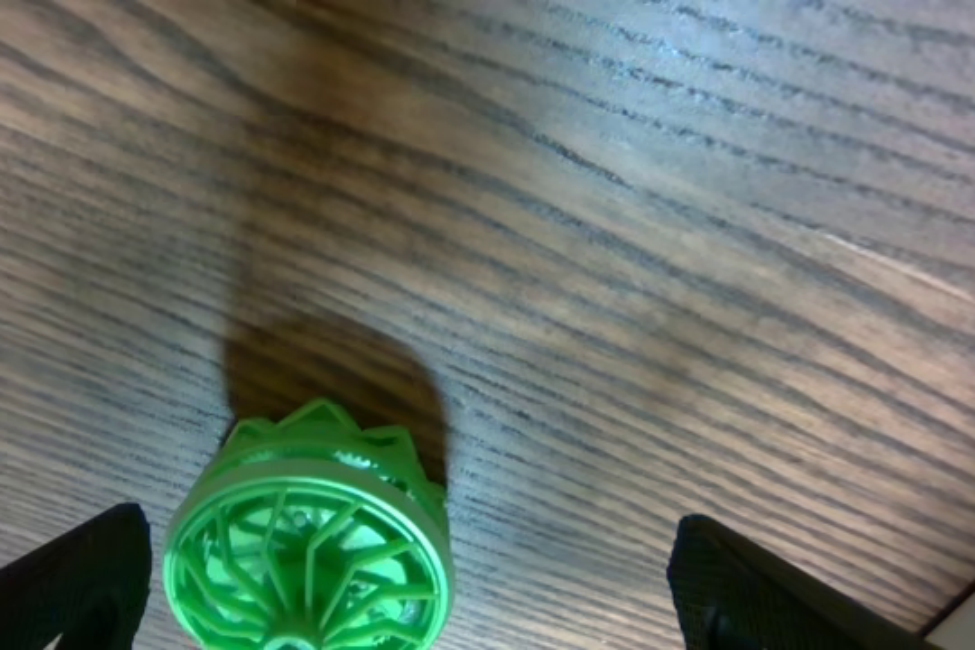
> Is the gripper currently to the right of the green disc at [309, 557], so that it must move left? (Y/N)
Y.
